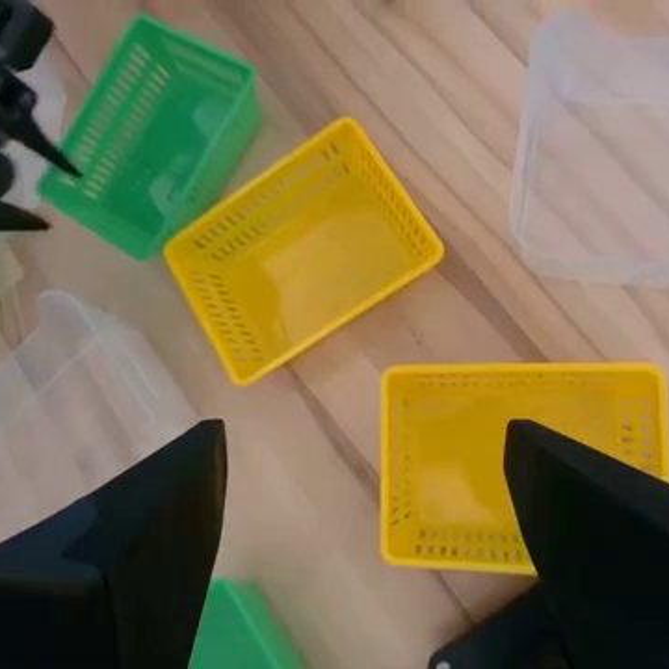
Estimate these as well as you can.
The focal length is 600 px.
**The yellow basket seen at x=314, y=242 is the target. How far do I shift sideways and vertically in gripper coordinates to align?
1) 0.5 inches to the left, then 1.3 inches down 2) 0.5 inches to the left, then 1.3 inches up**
1) 0.5 inches to the left, then 1.3 inches down

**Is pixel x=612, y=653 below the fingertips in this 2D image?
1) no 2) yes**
2) yes

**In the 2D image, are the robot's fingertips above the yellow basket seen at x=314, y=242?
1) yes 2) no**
2) no

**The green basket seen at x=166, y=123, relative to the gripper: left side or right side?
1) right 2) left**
2) left

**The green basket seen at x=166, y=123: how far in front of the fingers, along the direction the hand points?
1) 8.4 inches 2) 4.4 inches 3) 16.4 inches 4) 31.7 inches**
3) 16.4 inches

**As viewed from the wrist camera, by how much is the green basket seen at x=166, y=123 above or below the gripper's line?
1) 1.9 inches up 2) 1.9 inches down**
1) 1.9 inches up

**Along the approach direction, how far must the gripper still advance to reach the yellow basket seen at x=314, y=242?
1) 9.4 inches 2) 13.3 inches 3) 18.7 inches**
2) 13.3 inches

